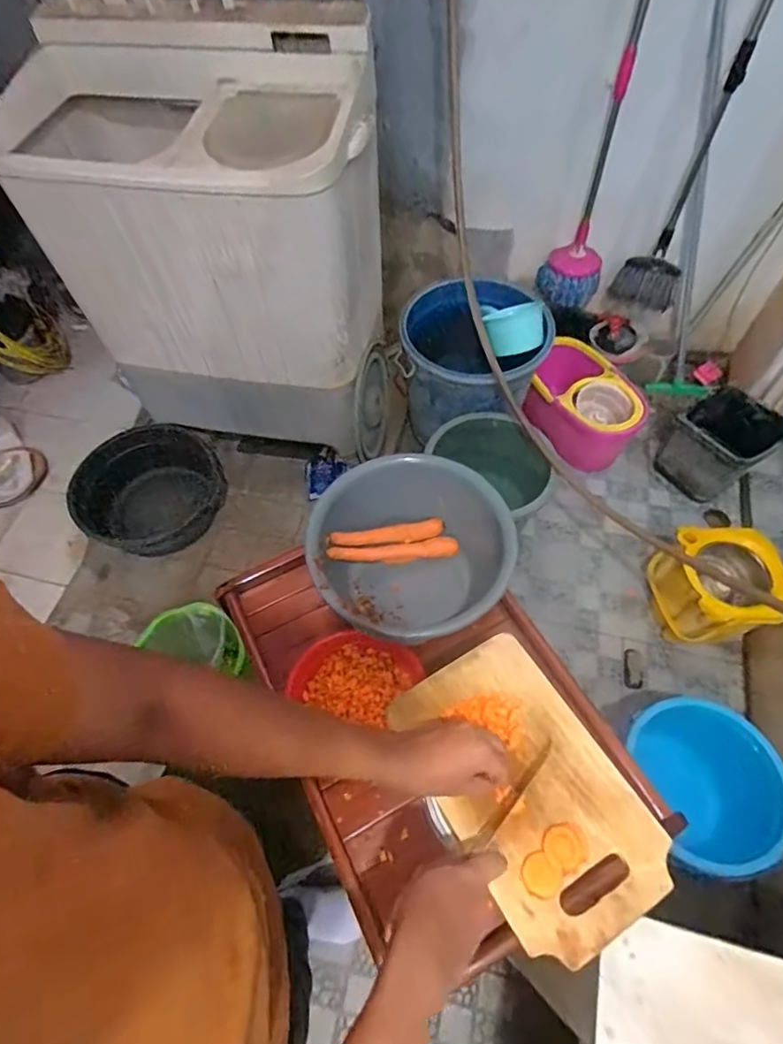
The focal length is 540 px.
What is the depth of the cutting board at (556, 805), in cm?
57.4
